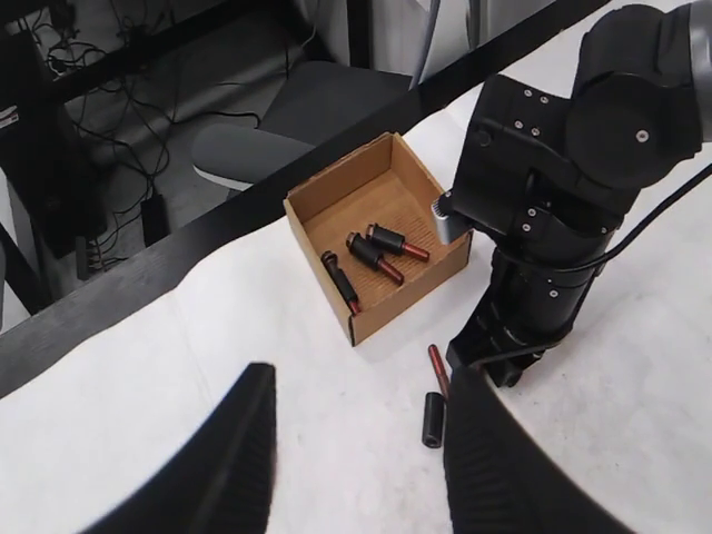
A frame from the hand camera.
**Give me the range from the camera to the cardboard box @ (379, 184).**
about 615mm

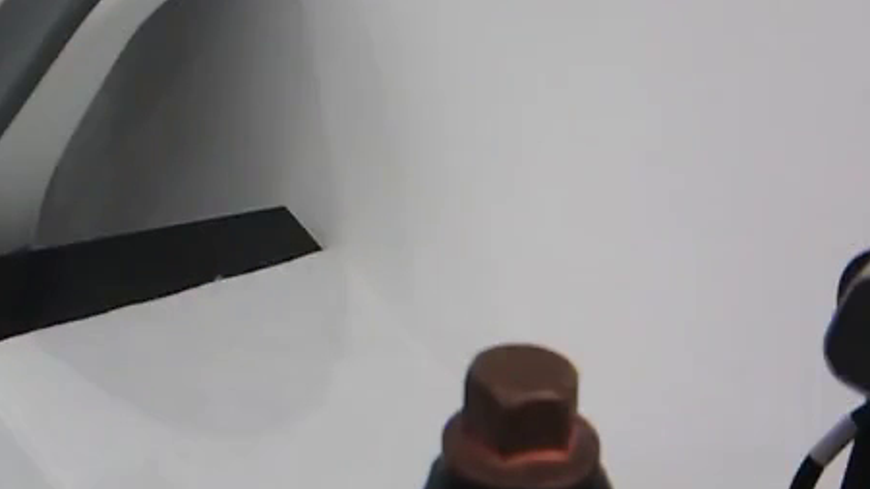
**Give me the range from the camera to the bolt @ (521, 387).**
about 99mm

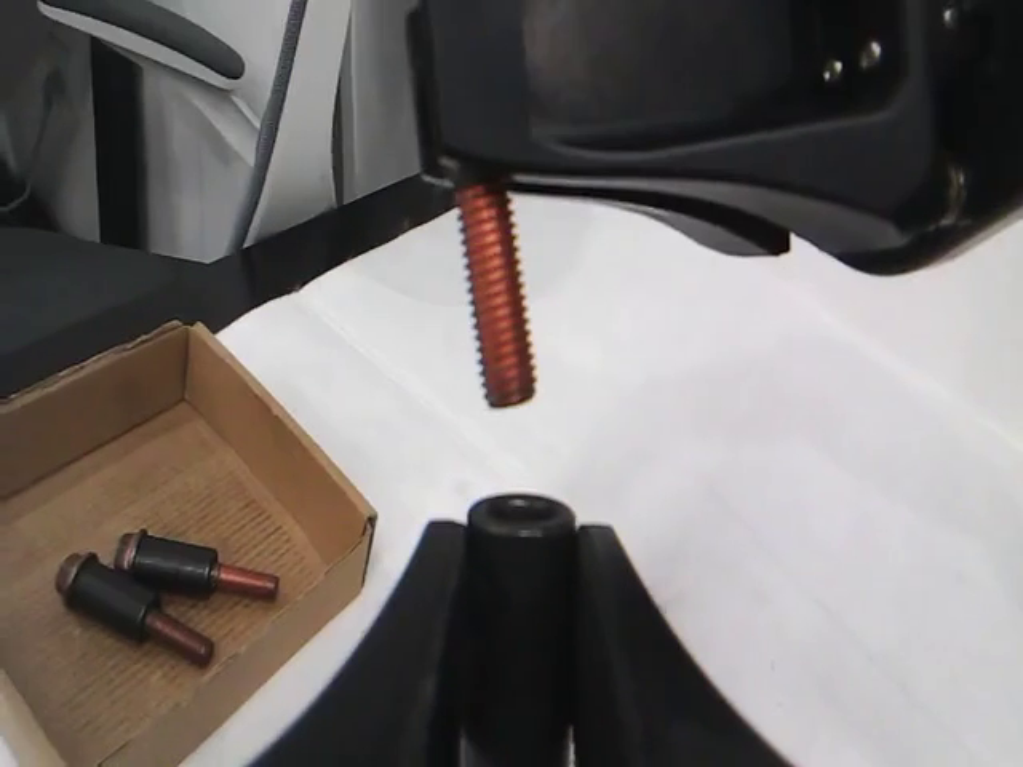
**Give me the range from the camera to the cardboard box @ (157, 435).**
about 401mm

